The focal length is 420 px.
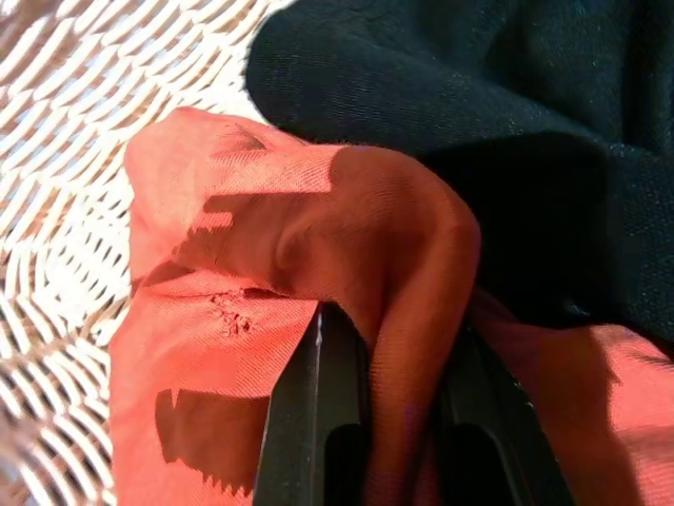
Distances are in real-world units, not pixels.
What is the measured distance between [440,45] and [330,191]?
8.2 cm

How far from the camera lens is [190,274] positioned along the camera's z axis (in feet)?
0.312

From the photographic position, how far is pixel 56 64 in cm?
11.9

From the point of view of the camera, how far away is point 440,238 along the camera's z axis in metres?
0.075

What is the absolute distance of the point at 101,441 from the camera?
0.382ft

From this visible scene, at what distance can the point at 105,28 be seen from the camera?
122 millimetres

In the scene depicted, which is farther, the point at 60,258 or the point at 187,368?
the point at 60,258

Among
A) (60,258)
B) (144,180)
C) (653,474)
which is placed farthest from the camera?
(60,258)

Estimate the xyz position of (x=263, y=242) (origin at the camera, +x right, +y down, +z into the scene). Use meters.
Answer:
(-0.014, -0.003, 0.082)

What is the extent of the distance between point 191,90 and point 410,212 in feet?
0.356

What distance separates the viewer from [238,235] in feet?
0.276

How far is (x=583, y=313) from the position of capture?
0.319ft

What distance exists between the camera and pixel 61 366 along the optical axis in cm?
12.6

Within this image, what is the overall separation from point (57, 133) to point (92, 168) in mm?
15

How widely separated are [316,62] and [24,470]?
0.125 m

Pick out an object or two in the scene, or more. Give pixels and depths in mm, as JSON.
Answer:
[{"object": "coral-orange garment", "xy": [304, 274], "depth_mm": 80}]

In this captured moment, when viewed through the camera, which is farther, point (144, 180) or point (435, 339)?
point (144, 180)

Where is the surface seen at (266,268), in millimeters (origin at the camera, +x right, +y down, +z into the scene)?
(-14, 2, 82)
